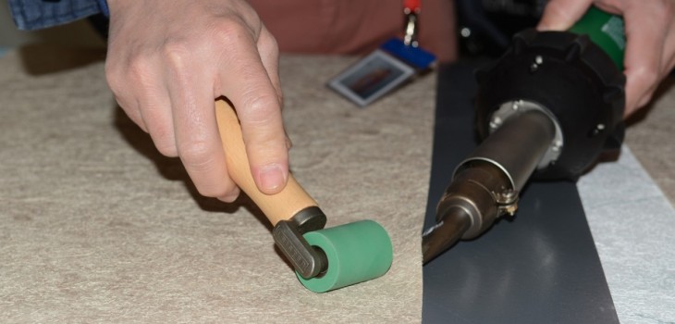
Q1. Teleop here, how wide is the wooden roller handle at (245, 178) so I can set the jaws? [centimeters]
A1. 3

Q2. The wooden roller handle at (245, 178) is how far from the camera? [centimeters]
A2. 66

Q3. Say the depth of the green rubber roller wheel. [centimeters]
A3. 64

